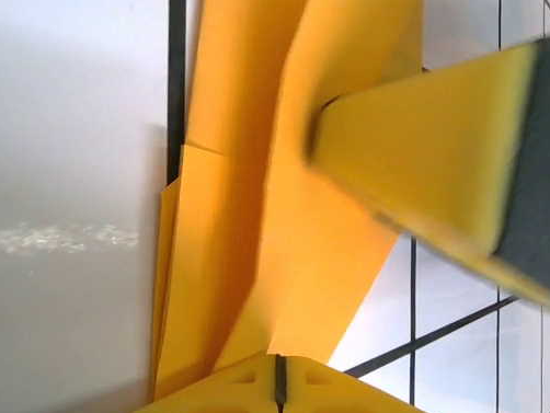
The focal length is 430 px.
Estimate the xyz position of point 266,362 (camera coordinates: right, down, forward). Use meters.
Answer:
(-0.002, 0.031, 0.086)

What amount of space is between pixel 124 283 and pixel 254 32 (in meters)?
0.059

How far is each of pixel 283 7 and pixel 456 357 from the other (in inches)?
6.27

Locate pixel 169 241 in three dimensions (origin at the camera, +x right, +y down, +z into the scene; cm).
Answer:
(-2.0, 0.7, 8.1)

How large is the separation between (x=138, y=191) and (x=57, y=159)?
15 millimetres

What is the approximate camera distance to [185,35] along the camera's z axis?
85mm

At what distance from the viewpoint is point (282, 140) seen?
0.094 meters

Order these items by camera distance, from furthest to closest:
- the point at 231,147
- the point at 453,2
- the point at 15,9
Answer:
the point at 453,2 > the point at 231,147 > the point at 15,9

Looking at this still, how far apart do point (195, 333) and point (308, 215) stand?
0.127 ft

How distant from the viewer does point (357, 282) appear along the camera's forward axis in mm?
125

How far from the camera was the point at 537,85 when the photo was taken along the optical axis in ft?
0.227

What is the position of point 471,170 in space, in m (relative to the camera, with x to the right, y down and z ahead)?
(0.033, -0.006, 0.072)

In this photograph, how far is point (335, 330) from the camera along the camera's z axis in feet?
0.390

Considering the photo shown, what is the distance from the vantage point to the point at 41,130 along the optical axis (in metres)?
0.065

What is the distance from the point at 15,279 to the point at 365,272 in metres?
0.091

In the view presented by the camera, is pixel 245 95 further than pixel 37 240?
Yes

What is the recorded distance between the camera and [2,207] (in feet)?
0.201

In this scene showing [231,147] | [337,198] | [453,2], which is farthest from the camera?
[453,2]

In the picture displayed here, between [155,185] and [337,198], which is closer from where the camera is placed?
[155,185]

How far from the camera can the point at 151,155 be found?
0.259 ft

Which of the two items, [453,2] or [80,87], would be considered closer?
[80,87]

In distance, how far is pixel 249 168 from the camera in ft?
0.309

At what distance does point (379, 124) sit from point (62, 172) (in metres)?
0.056
